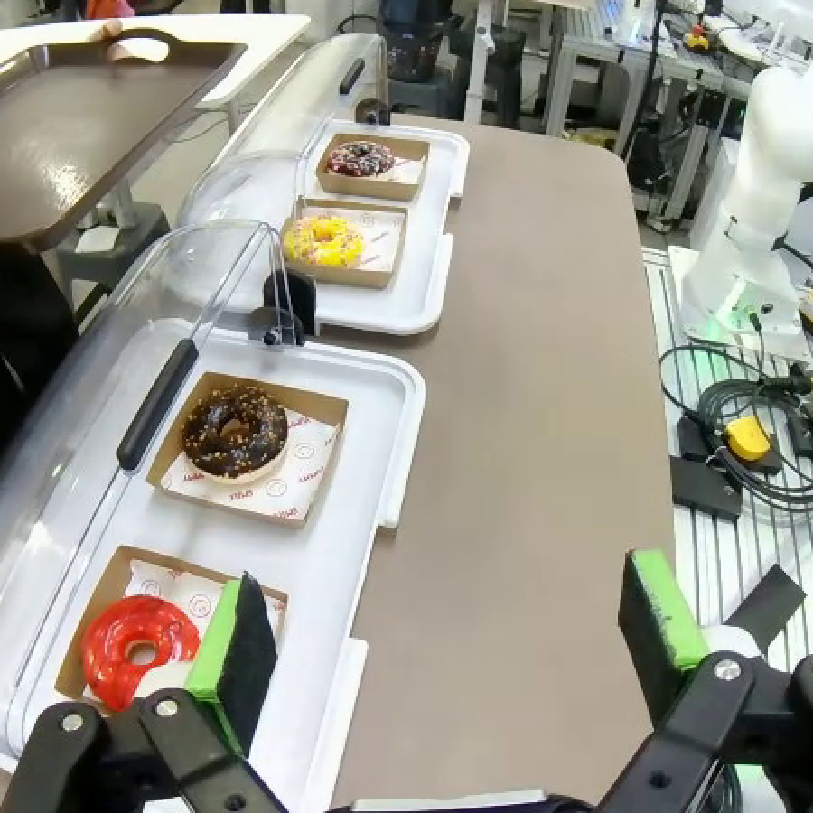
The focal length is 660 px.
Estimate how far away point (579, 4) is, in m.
1.940
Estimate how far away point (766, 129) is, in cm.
73.6
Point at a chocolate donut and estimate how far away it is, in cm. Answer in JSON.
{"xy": [235, 432], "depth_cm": 55.3}
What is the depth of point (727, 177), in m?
2.044
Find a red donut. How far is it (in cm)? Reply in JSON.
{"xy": [134, 622], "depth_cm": 42.8}
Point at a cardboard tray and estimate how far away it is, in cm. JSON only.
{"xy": [409, 149], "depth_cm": 91.6}
